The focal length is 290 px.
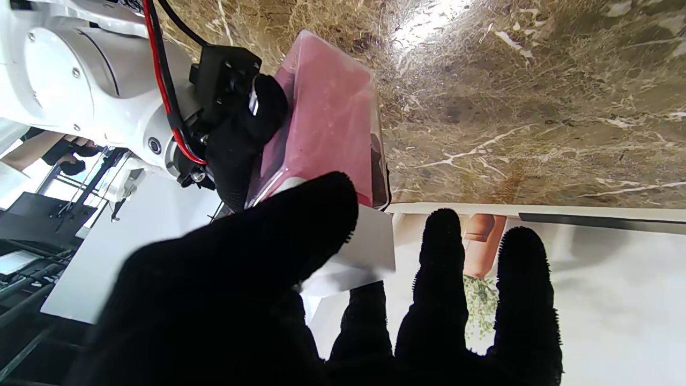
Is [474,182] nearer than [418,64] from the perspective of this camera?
No

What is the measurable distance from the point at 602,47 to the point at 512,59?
0.067 meters

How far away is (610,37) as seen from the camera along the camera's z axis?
8.68 inches

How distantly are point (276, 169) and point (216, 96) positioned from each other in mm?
108

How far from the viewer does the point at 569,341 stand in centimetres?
47.4

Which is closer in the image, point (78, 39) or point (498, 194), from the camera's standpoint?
point (78, 39)

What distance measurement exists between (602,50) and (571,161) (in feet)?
0.605

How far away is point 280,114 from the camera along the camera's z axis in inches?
5.41

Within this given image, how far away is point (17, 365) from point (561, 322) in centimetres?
495.8

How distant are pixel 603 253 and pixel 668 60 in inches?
15.21

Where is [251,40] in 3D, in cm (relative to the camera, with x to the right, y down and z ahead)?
(-13.7, -22.4, 41.5)

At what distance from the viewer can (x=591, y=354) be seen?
44.6 cm

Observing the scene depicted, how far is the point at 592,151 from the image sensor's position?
0.347 meters

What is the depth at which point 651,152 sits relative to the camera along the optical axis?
311 millimetres

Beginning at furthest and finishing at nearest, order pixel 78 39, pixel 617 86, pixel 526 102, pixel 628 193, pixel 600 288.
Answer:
1. pixel 600 288
2. pixel 628 193
3. pixel 526 102
4. pixel 617 86
5. pixel 78 39

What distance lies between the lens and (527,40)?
0.252 metres

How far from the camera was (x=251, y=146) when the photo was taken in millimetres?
150

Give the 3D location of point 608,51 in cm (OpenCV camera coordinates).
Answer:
(20.9, -11.7, 23.1)

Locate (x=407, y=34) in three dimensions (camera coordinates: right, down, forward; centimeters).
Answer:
(6.2, -16.6, 29.7)

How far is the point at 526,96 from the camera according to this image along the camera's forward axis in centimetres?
31.0

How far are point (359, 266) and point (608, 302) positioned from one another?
21.65 inches

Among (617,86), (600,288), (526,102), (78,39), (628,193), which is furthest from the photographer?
(600,288)

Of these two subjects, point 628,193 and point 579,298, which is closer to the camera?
point 628,193
